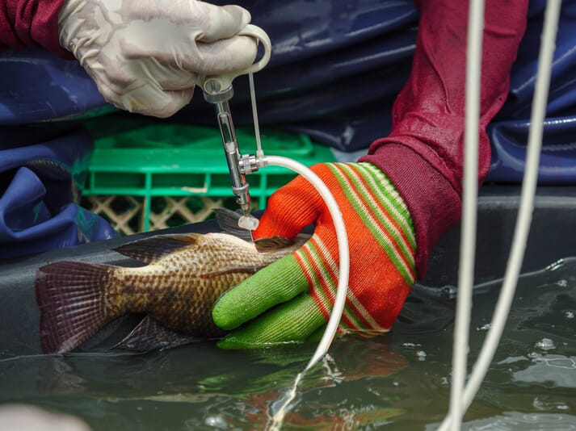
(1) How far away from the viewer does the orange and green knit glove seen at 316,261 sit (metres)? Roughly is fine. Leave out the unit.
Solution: 0.71
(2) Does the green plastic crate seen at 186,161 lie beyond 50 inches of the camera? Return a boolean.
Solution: false
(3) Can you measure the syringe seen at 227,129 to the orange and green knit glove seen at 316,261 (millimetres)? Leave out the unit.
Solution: 108
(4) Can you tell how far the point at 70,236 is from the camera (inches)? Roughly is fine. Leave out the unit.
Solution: 31
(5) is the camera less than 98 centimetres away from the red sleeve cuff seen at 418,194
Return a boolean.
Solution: true
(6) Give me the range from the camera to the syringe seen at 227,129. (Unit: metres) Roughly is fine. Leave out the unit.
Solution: 0.69
